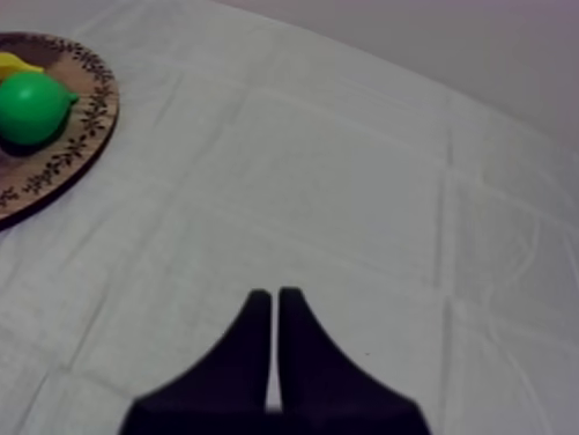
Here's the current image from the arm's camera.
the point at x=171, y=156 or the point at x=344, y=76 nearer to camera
point at x=171, y=156
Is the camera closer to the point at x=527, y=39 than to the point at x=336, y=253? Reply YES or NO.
NO.
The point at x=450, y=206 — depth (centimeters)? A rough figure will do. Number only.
42
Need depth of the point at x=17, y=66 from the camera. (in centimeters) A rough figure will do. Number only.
36
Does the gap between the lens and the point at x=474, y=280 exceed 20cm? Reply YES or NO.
YES.
